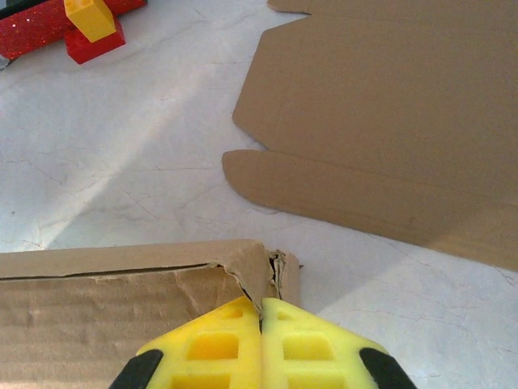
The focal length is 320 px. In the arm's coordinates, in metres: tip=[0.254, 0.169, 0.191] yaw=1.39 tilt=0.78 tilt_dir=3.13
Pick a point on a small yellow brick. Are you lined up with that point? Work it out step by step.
Small yellow brick: at (91, 16)
Where the gripper would land if lowered vertically: (296, 304)
Offset right in the image ≈ -0.199 m
Offset up in the image ≈ 0.287 m
Image right, in the arm's axes = (cos(yaw), sin(yaw)) = (cos(1.39), sin(1.39)) = (0.180, 0.984)
Image up, in the arm's axes = (-sin(yaw), cos(yaw)) = (-0.984, 0.180)
Move = offset right * image right + offset up * image up = -0.199 * (0.180, 0.984) + 0.287 * (-0.984, 0.180) = (-0.318, -0.144) m
New position = tip + move = (0.254, 0.169) + (-0.318, -0.144) = (-0.064, 0.025) m
Distance to move = sqrt((-0.318)^2 + (-0.144)^2) = 0.349 m
Lined up (within 0.02 m)? 0.349 >= 0.02, so no
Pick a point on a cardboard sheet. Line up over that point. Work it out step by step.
Cardboard sheet: at (380, 105)
Where the gripper would land if lowered vertically: (296, 304)
Offset right in the image ≈ 0.085 m
Offset up in the image ≈ 0.170 m
Image right, in the arm's axes = (cos(yaw), sin(yaw)) = (cos(1.39), sin(1.39)) = (0.180, 0.984)
Image up, in the arm's axes = (-sin(yaw), cos(yaw)) = (-0.984, 0.180)
Move = offset right * image right + offset up * image up = 0.085 * (0.180, 0.984) + 0.170 * (-0.984, 0.180) = (-0.152, 0.114) m
New position = tip + move = (0.254, 0.169) + (-0.152, 0.114) = (0.102, 0.283) m
Distance to move = sqrt((-0.152)^2 + 0.114^2) = 0.190 m
Lined up to begin with (within 0.02 m)? 0.190 >= 0.02, so no
